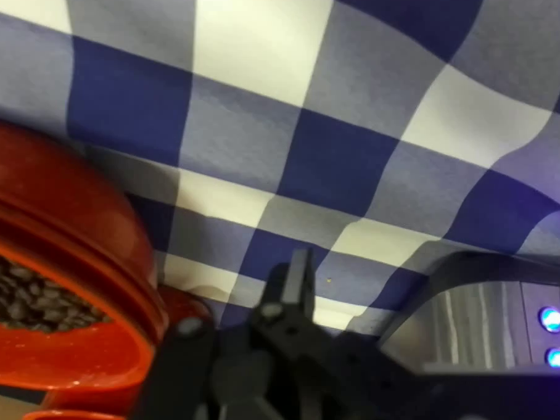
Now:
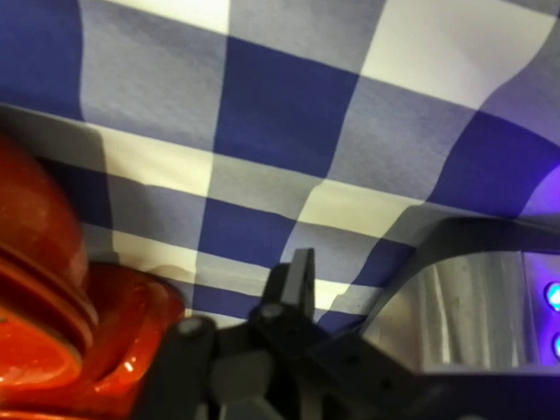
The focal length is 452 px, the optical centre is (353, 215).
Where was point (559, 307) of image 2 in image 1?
[551, 327]
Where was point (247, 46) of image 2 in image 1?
[316, 116]
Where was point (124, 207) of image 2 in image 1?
[182, 234]
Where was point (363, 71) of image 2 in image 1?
[402, 137]
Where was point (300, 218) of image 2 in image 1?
[333, 248]
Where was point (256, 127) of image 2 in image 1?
[311, 175]
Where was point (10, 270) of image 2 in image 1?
[123, 285]
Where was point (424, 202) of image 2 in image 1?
[440, 238]
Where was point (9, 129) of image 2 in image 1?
[104, 169]
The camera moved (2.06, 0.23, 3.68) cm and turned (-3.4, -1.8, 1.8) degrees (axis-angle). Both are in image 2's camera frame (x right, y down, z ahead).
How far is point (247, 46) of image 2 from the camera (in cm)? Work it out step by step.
Match in image 1: (316, 116)
Lens distortion: small
Corrected for the turn = (316, 116) rotated by (3.4, 1.8, -1.8) degrees = (326, 89)
Parallax in x = 326 − 247 = 79 px
Pixels from centre = 326 − 353 = -27 px
Depth = (focal length × move right − pixels from centre × move ahead) ÷ parallax = (452 × 2.06 − (-27) × 3.68) ÷ 79 = (931.12 − (-99.36)) ÷ 79 = 1030.48 ÷ 79 = 13.0 cm
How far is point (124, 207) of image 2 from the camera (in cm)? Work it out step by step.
Match in image 1: (182, 234)
Lens distortion: small
Corrected for the turn = (182, 234) rotated by (3.4, 1.8, -1.8) degrees = (198, 212)
Parallax in x = 198 − 124 = 74 px
Pixels from centre = 198 − 353 = -155 px
Depth = (focal length × move right − pixels from centre × move ahead) ÷ parallax = (452 × 2.06 − (-155) × 3.68) ÷ 74 = (931.12 − (-570.4)) ÷ 74 = 1501.52 ÷ 74 = 20.3 cm
